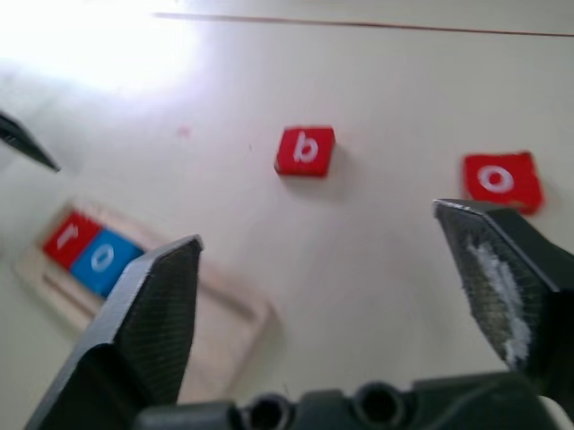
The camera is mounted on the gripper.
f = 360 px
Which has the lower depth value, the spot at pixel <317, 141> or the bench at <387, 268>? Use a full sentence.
Comparing the spot at pixel <317, 141> and the bench at <387, 268>, the smaller distance from the camera belongs to the bench at <387, 268>.

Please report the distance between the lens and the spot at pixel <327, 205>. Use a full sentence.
In this image, the depth of the spot at pixel <327, 205> is roughly 184 mm.

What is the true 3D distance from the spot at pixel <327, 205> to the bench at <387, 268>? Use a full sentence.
The straight-line distance between the spot at pixel <327, 205> and the bench at <387, 268> is 44 mm.

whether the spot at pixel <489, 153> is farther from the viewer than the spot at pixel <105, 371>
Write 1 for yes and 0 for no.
1

